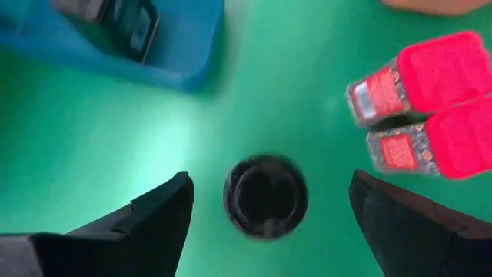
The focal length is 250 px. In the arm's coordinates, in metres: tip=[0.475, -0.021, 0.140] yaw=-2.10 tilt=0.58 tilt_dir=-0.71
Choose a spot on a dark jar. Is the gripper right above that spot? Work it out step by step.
Dark jar: at (264, 195)
Where the gripper would land: (265, 185)
Offset right in the image ≈ -0.001 m
Offset up in the image ≈ -0.005 m
Image right, in the arm's axes = (cos(yaw), sin(yaw)) = (cos(-2.10), sin(-2.10)) = (-0.505, -0.863)
Image up, in the arm's axes = (-sin(yaw), cos(yaw)) = (0.863, -0.505)
Move = offset right × image right + offset up × image up = -0.001 × (-0.505, -0.863) + (-0.005) × (0.863, -0.505) = (-0.004, 0.003) m
New position = tip + move = (0.475, -0.021) + (-0.004, 0.003) = (0.471, -0.018) m
Distance to move = √((-0.004)² + 0.003²) = 0.005 m
Lined up (within 0.02 m)? 0.005 < 0.02, so yes
